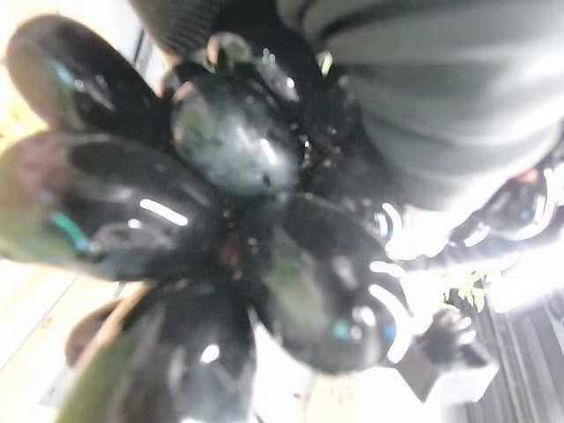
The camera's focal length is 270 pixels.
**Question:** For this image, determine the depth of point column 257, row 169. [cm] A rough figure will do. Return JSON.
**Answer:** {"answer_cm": 6}

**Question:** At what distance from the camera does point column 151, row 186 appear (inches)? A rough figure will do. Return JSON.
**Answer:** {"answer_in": 2}

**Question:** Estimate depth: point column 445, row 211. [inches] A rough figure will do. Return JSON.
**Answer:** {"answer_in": 3}

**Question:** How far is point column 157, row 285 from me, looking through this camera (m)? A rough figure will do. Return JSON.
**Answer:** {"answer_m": 0.06}

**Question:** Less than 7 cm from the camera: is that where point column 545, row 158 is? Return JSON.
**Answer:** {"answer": false}

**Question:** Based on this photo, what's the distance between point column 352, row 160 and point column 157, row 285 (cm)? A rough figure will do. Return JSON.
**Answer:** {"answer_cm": 5}

